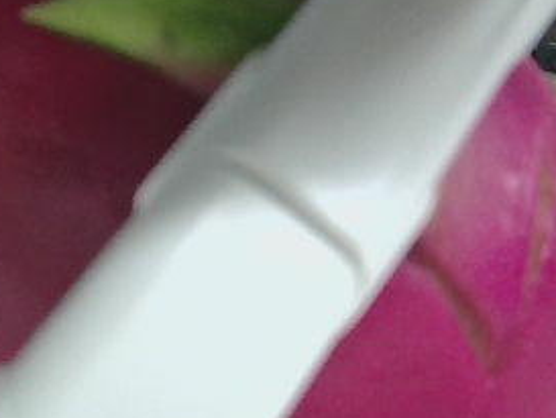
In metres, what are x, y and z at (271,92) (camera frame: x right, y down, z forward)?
(-0.001, -0.009, 0.073)

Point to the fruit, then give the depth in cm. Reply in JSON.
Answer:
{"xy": [25, 202], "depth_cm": 9.2}

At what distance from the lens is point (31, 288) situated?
94 mm

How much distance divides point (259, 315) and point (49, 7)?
0.132 ft

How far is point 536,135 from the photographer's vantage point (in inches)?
4.40

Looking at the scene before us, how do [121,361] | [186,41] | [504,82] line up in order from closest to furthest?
[121,361], [186,41], [504,82]

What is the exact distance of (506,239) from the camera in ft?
0.357

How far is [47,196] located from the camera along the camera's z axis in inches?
3.61

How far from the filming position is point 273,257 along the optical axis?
69mm

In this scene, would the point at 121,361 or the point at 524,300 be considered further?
the point at 524,300

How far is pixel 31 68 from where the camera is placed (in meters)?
0.091

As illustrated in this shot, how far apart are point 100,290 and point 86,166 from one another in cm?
2.5

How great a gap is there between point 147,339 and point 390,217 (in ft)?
0.067

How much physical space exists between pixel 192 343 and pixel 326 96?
21 millimetres

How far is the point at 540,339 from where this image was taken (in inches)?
4.25

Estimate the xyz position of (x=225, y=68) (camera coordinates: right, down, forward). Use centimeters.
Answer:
(-0.5, -1.3, 8.9)

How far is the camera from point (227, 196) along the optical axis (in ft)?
0.230
